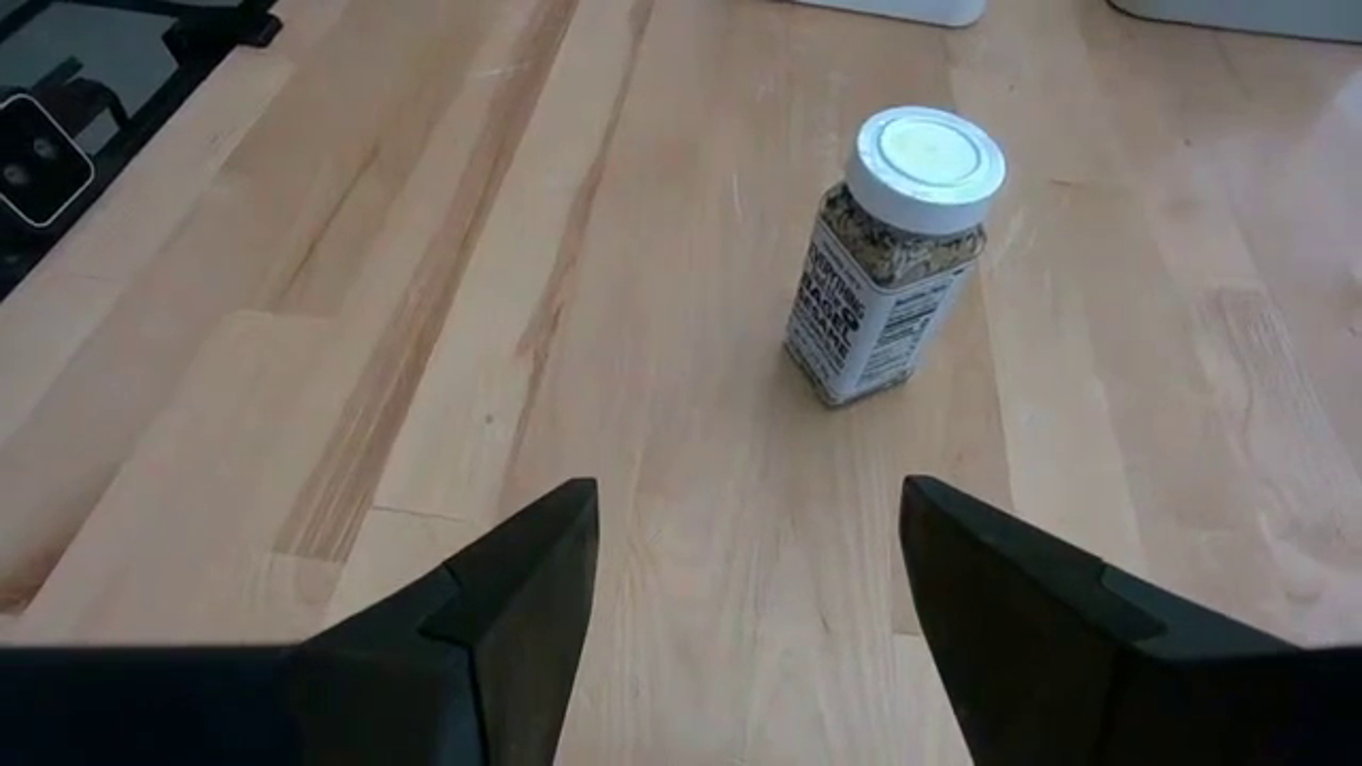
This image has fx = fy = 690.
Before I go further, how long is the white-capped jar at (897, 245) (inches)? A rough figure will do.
4 inches.
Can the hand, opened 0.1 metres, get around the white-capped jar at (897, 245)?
Yes.
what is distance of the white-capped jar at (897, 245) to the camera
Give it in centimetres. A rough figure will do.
21 centimetres.
